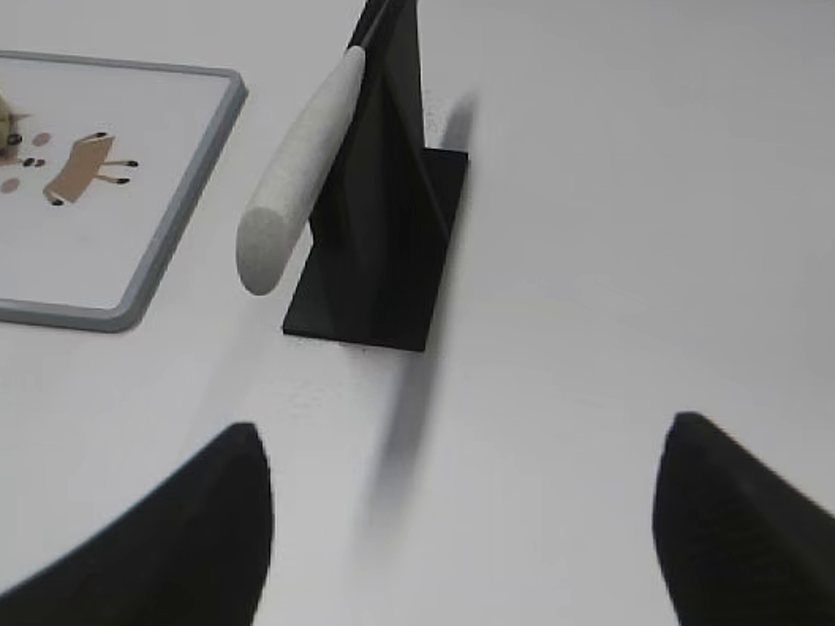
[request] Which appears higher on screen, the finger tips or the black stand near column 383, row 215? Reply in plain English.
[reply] In the shot, the black stand near column 383, row 215 appears higher than the finger tips.
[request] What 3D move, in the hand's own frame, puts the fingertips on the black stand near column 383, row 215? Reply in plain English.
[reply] In the end effector's own frame, reaching the black stand near column 383, row 215 takes a move of 3.7 cm left, 3.9 cm down and 27.3 cm forward.
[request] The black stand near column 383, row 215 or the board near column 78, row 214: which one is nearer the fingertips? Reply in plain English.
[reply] Comparing the black stand near column 383, row 215 with the board, the fingertips are nearer to the black stand.
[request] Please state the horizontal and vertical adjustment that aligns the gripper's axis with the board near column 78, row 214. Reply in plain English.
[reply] The in-plane displacement from the gripper axis to the board near column 78, row 214 amounts to 22.0 cm left and 5.9 cm down.
